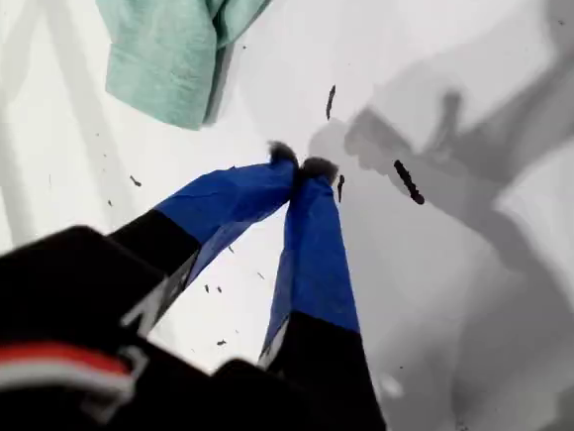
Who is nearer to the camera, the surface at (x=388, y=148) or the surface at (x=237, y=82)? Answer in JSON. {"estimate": "surface at (x=388, y=148)"}
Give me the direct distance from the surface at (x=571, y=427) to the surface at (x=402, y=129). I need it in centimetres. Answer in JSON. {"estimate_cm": 9.9}
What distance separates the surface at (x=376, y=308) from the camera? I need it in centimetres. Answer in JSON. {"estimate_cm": 17.5}
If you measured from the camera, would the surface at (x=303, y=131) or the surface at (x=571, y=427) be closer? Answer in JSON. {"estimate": "surface at (x=571, y=427)"}
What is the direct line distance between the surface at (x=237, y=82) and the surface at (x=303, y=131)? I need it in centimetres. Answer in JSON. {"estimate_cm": 3.9}
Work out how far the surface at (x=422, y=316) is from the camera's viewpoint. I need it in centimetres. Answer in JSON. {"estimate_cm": 16.3}
